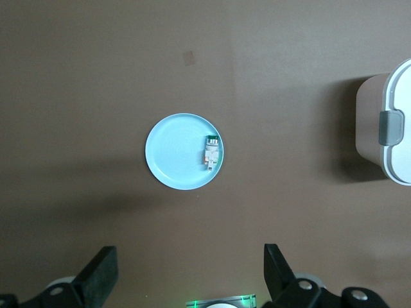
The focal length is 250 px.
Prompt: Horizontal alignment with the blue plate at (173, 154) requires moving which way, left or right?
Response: Left for the blue plate at (173, 154).

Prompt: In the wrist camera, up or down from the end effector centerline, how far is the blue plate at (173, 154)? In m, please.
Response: Moving 0.030 meters up aligns it.

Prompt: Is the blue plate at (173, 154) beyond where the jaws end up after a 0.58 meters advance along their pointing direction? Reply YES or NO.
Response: NO

